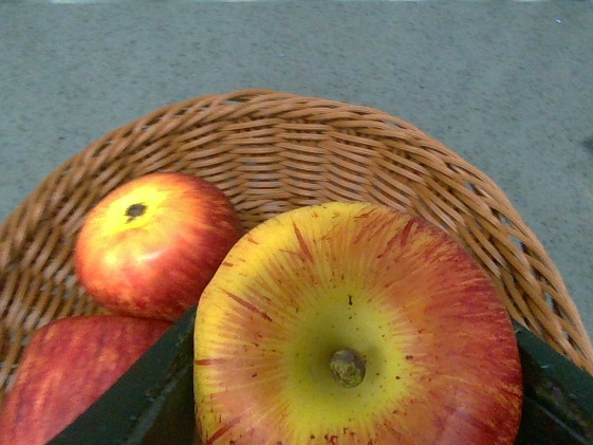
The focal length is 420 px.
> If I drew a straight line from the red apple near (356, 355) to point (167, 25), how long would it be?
363mm
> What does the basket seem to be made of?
Woven wicker
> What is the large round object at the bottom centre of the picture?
A red and yellow apple
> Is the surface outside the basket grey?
Yes, it is grey
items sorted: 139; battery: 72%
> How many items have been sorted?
139 items
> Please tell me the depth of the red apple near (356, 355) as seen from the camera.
75mm
